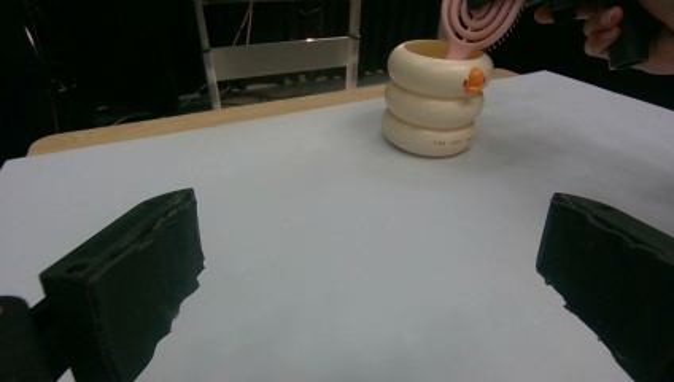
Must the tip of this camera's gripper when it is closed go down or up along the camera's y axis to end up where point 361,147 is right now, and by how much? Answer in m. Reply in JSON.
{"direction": "up", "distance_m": 0.056}

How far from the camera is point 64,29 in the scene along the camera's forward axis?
151.8 centimetres

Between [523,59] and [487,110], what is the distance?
2.465 feet

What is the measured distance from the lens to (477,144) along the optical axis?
393 mm

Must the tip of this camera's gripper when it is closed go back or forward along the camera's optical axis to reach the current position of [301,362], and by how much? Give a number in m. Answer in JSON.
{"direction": "forward", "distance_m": 0.071}

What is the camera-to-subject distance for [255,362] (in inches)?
7.22

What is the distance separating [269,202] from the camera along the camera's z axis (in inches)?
11.56

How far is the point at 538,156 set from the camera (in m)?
0.37

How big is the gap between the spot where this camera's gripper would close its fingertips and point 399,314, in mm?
121

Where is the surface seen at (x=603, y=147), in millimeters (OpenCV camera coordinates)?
(307, -51, 395)

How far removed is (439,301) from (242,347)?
121 millimetres

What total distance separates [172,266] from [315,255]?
0.17m

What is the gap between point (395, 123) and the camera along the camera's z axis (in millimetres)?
361

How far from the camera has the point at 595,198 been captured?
12.38 inches

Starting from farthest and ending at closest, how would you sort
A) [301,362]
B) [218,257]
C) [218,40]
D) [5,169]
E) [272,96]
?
[272,96]
[218,40]
[5,169]
[218,257]
[301,362]

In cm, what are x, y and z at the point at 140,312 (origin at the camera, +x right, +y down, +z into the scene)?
(-3.8, 2.3, 6.6)

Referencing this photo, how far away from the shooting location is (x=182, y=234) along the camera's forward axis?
0.260ft

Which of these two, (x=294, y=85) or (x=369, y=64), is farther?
(x=369, y=64)

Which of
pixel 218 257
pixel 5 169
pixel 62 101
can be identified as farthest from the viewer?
pixel 62 101

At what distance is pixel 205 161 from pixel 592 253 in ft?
1.09

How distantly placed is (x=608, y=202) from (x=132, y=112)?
1.95 meters

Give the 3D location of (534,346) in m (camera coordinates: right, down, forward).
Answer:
(0.113, 0.088, 0.195)

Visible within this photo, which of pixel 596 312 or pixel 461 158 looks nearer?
pixel 596 312

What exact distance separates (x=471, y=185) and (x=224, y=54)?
157.3 cm

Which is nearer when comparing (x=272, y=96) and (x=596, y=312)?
(x=596, y=312)

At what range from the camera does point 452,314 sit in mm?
211

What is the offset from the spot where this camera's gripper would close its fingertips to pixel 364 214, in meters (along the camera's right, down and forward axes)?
(0.013, 0.011, 0.172)
